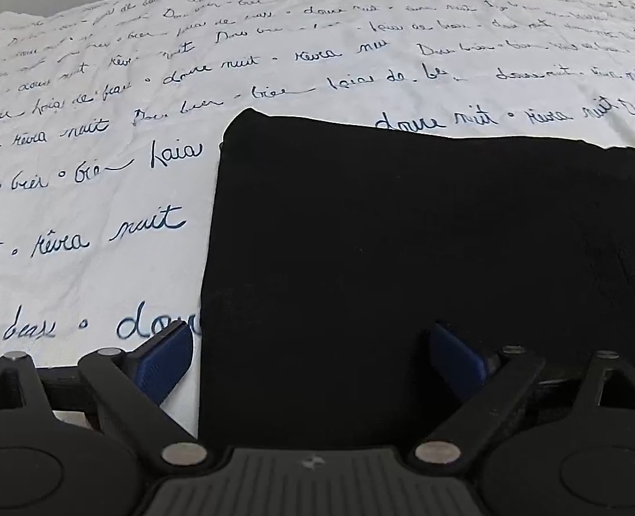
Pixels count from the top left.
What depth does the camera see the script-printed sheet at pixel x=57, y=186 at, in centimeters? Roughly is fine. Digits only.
26
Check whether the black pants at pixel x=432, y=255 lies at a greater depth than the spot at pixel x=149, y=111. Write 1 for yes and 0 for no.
0
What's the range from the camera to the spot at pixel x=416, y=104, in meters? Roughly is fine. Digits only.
0.30
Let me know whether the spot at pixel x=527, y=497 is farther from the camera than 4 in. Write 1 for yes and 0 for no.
0
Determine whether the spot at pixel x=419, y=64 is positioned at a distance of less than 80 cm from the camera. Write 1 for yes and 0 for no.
1
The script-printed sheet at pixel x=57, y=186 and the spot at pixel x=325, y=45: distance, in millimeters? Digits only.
273
